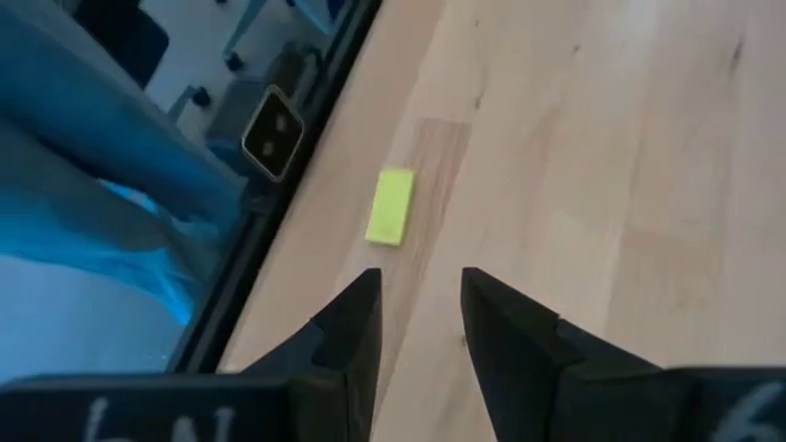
What depth does the camera see the small yellow-green eraser block at?
Answer: Approx. 24.2 cm
What's the minimum gripper opening that fits around the small yellow-green eraser block?
Answer: Approx. 2.1 cm
Next: overall length of the small yellow-green eraser block.
Answer: Approx. 4.9 cm
